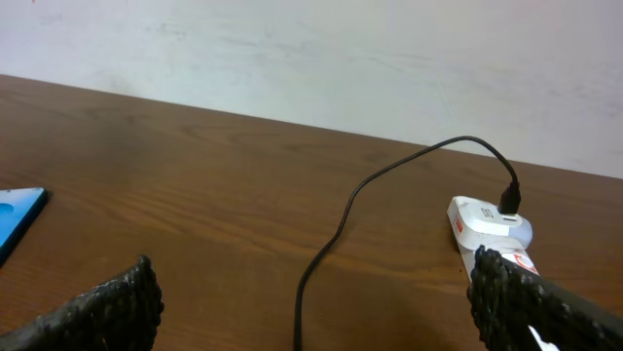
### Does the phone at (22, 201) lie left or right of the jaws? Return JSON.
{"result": "left"}

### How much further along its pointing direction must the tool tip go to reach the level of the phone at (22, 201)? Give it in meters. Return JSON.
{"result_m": 0.23}

